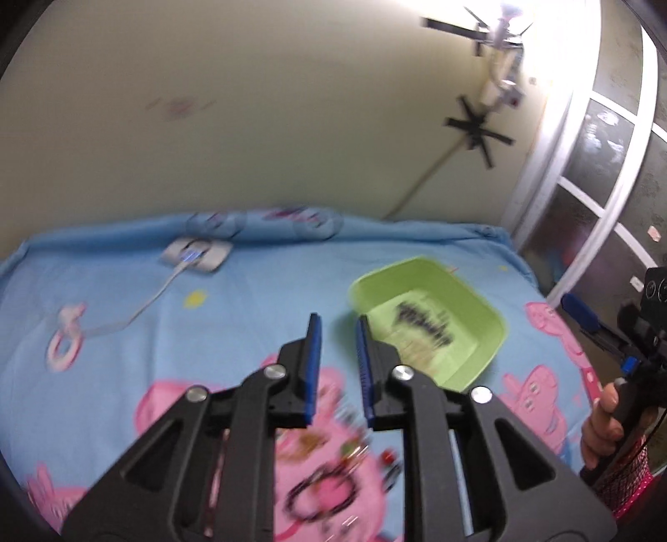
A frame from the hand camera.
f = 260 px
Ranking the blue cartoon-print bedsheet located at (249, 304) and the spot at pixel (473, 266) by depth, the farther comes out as the spot at pixel (473, 266).
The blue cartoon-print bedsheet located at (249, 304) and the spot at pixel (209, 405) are 246 mm apart.
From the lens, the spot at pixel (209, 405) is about 61 mm away.
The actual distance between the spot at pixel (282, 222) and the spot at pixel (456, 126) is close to 351 mm.
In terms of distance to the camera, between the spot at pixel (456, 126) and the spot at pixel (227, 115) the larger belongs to the spot at pixel (456, 126).
